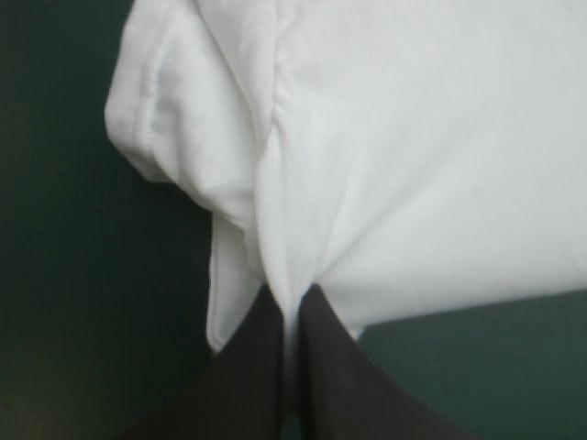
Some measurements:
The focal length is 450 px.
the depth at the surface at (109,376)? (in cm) 17.7 cm.
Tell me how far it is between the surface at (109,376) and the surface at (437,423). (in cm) 15.1 cm.
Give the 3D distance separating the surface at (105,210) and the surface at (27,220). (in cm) 3.0 cm.
